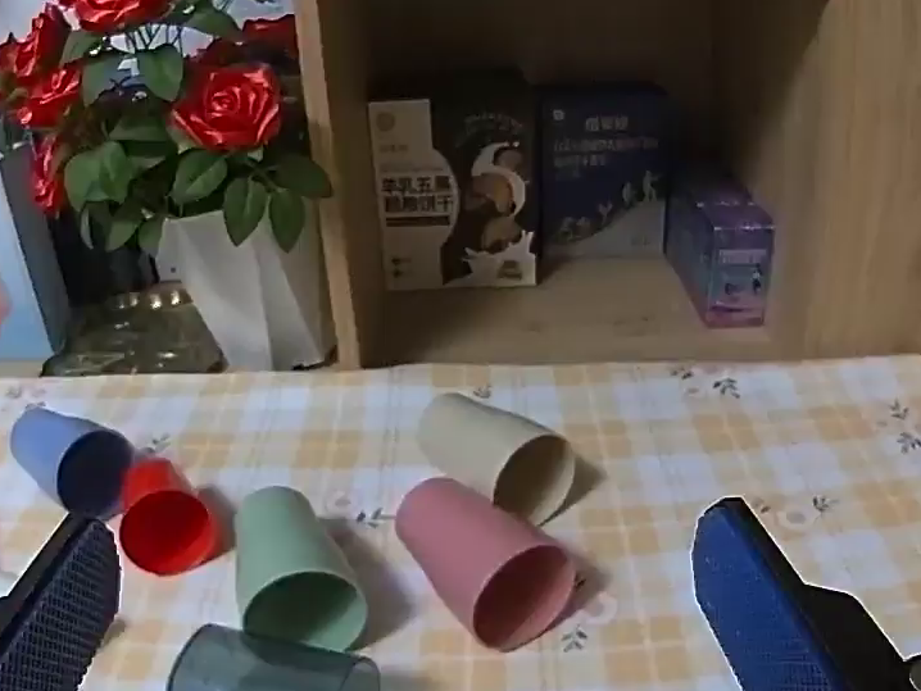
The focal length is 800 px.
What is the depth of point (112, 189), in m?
0.545
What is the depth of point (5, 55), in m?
0.676
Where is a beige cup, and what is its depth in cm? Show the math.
Pixel: (522, 467)
Opposite edges: (422, 417), (571, 491)
Span in pixels = sqrt((571 - 422)^2 + (491 - 417)^2) = 166 px
Actual span ≈ 11.5 cm
Distance from the camera = focal length * actual span / span in pixels = 800 * 11.5 / 166 = 55.4 cm
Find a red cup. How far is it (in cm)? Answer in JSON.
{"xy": [166, 524], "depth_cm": 50.7}
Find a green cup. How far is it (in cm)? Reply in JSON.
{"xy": [316, 612], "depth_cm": 44.9}
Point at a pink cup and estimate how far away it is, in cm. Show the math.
Pixel: (522, 594)
Opposite edges: (442, 597), (519, 520)
Span in pixels = sqrt((519 - 442)^2 + (597 - 520)^2) = 109 px
Actual span ≈ 6.0 cm
Distance from the camera = focal length * actual span / span in pixels = 800 * 6.0 / 109 = 44.0 cm
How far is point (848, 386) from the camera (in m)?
0.614
